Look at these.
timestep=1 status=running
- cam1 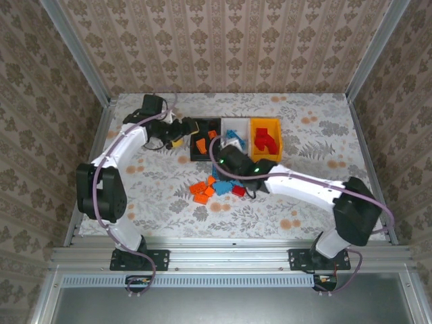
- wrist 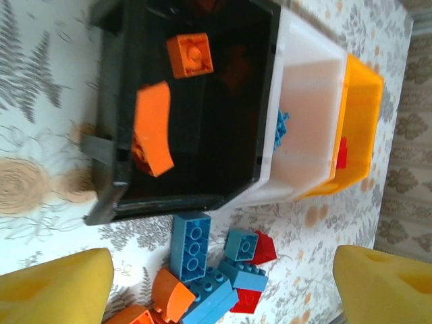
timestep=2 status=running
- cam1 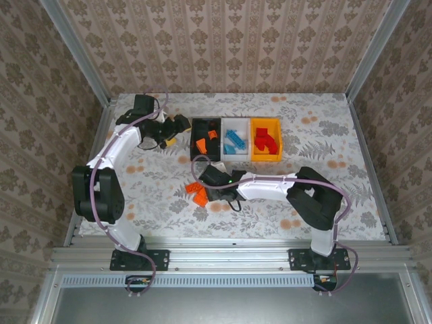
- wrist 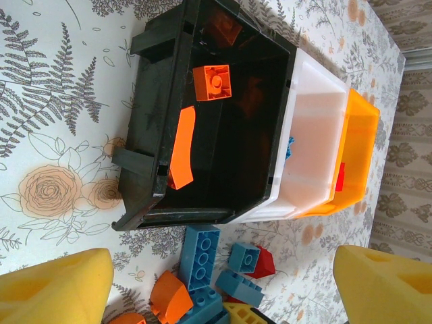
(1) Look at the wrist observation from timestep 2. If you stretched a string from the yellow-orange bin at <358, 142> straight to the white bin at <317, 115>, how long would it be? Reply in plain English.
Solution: The yellow-orange bin at <358, 142> and the white bin at <317, 115> are 12.1 cm apart.
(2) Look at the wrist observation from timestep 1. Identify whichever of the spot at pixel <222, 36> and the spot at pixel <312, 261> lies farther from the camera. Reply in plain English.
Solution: Comparing the spot at pixel <222, 36> with the spot at pixel <312, 261>, the object at greater depth is the spot at pixel <312, 261>.
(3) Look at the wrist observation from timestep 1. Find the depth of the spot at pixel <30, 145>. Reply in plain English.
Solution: From where the picture was taken, the spot at pixel <30, 145> is about 17.9 cm away.
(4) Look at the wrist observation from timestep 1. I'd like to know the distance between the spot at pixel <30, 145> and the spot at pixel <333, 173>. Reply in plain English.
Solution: The segment joining the spot at pixel <30, 145> and the spot at pixel <333, 173> has a length of 28.9 cm.
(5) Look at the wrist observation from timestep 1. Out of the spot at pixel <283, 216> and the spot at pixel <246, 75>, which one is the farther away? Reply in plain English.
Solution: Of the two, the spot at pixel <283, 216> and the spot at pixel <246, 75>, the farther is the spot at pixel <283, 216>.
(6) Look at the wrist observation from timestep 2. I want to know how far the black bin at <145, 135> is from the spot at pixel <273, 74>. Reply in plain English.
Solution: The distance separating the black bin at <145, 135> and the spot at pixel <273, 74> is roughly 13.1 cm.
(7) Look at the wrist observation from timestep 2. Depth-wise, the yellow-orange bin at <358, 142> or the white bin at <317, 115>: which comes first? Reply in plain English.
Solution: Checking the yellow-orange bin at <358, 142> against the white bin at <317, 115>, the one with less depth is the white bin.
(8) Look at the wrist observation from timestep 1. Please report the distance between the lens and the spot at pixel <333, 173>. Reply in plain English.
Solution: The spot at pixel <333, 173> appears at a camera distance of 30.0 cm.
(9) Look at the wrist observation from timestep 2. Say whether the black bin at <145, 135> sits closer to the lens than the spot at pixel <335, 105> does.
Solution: Yes
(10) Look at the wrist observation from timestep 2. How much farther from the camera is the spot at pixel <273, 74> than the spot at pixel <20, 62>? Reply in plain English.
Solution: The depth offset of the spot at pixel <273, 74> relative to the spot at pixel <20, 62> is 7.0 cm.
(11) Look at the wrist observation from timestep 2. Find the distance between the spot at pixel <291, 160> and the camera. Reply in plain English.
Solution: Relative to the camera, the spot at pixel <291, 160> sits at a depth of 35.7 cm.
